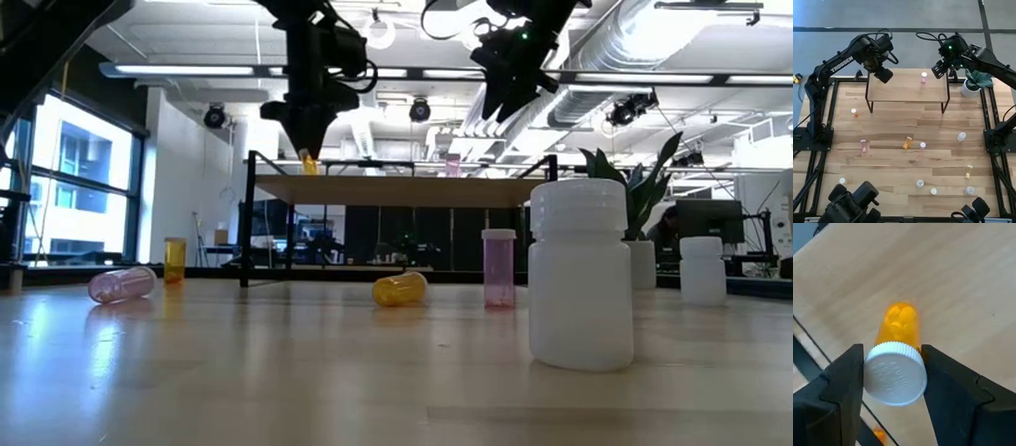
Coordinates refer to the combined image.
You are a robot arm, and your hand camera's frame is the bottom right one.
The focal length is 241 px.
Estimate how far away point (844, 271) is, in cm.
15.5
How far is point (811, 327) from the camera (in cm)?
16.4
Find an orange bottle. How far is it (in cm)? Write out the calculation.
Location: (896, 346)
Endpoints: (867, 354), (920, 354)
Apparent size = 920 - 867 = 53 px
Actual size: about 2.1 cm
Distance from the camera = focal length * actual size / apparent size = 241 * 2.1 / 53 = 9.5 cm
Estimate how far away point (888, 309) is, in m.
0.15
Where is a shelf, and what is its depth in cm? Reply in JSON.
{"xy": [1006, 261], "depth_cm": 14.3}
